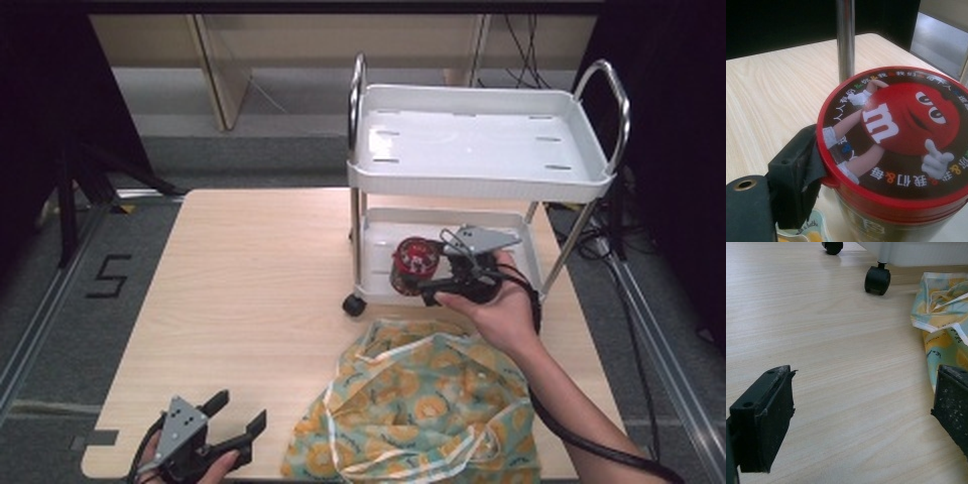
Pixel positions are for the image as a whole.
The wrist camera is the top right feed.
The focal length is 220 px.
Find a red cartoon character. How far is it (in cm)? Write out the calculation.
Pixel: (907, 125)
Edge pixels: (824, 133), (958, 126)
Apparent span = sqrt((958 - 824)^2 + (133 - 126)^2) = 134 px
True span ≈ 4.9 cm
Depth = focal length * true span / apparent span = 220 * 4.9 / 134 = 8.0 cm
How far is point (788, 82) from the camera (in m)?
0.41
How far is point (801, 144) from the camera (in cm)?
7.6
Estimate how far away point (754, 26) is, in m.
0.75
